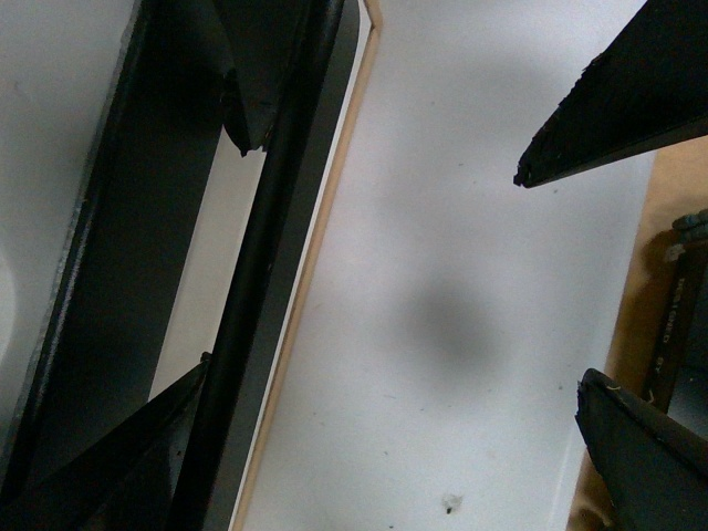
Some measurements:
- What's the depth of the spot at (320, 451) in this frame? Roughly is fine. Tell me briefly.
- About 24 cm from the camera.
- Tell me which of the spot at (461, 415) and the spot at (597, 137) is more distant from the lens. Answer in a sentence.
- The spot at (461, 415) is the farther one.
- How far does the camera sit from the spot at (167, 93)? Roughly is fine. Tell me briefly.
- Looks like 10 cm.
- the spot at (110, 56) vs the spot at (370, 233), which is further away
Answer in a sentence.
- The spot at (370, 233) is further away.
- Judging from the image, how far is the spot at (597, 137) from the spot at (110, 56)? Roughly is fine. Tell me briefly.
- Roughly 11 cm in a straight line.
